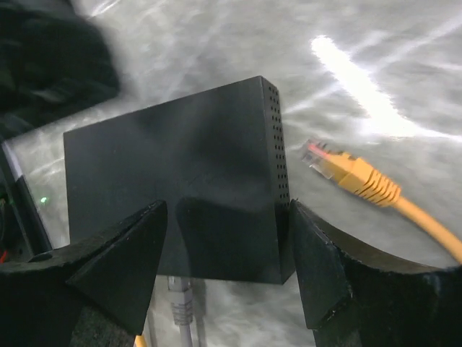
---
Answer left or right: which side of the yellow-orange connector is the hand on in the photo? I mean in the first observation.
Left.
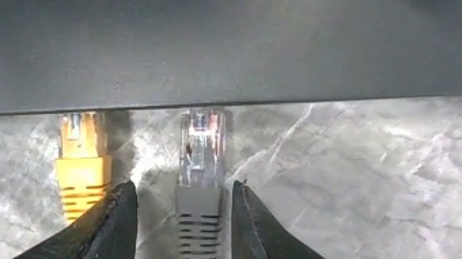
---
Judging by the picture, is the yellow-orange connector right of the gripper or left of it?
Left.
